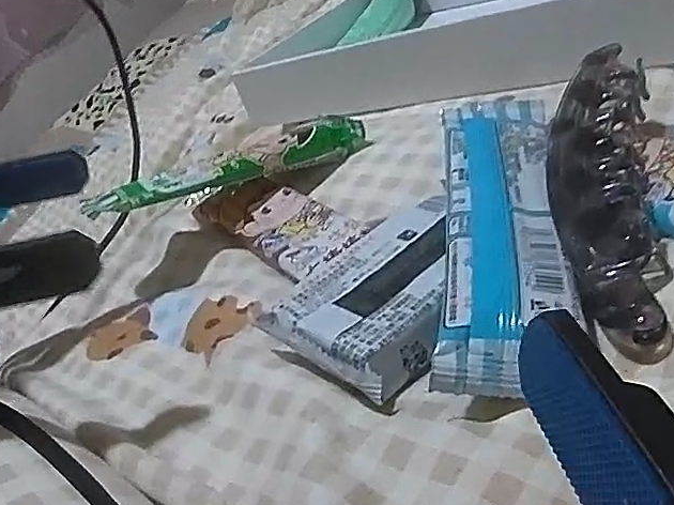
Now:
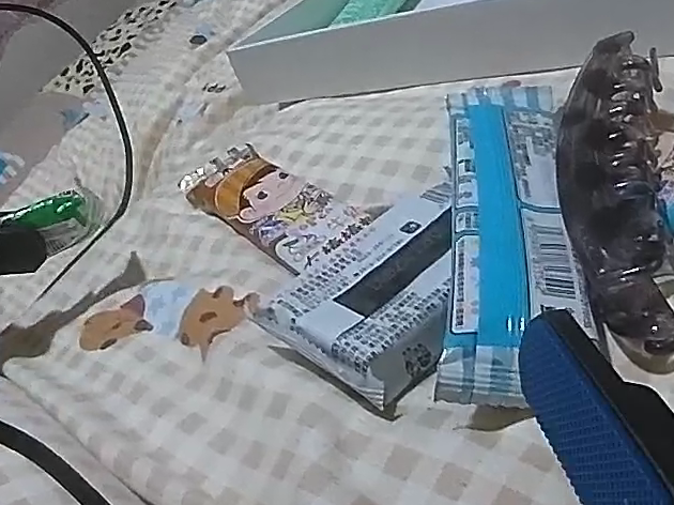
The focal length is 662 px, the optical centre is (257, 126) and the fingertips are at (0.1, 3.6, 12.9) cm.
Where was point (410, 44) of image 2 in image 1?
[409, 63]
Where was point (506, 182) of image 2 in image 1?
[498, 188]
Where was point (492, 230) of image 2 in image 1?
[484, 232]
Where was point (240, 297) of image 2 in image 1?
[243, 305]
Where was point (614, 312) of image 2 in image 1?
[603, 307]
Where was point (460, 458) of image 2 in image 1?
[455, 446]
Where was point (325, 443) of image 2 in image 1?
[325, 436]
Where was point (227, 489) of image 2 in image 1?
[230, 484]
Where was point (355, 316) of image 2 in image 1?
[354, 317]
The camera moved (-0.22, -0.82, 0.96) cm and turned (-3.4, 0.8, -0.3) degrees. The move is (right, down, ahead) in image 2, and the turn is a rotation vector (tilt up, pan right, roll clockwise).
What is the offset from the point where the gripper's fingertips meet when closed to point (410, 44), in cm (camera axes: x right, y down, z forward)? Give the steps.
Same point in image 1: (409, 63)
Lens distortion: too large to triangulate
Depth ≈ 32.0 cm
Right of the camera ≈ 7.6 cm
Down from the camera ≈ -4.1 cm
From the fingertips = (right, down, depth) − fingertips = (7.6, -4.1, 32.0) − (0.1, 3.6, 12.9) = (7.5, -7.7, 19.1) cm
Between the fingers? no
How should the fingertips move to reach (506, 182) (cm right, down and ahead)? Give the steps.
Same point in image 1: (498, 188)
Lens distortion: small
With the camera's turn undone = (498, 188) rotated by (3.4, -0.8, 0.3) degrees = (486, 150)
Shift in y = 150 − 182 = -32 px
Pixels from centre = 150 − 126 = 24 px
Depth = (focal length × move down − pixels from centre × move ahead) ÷ shift = (662 × (-0.82) − 24 × 0.96) ÷ (-32) = (-542.84 − 23.04) ÷ (-32) = -565.88 ÷ (-32) = 17.7 cm
Right of the camera ≈ 7.0 cm
Down from the camera ≈ 1.6 cm
From the fingertips = (right, down, depth) − fingertips = (7.0, 1.6, 17.7) − (0.1, 3.6, 12.9) = (6.9, -2.0, 4.8) cm
Between the fingers? no
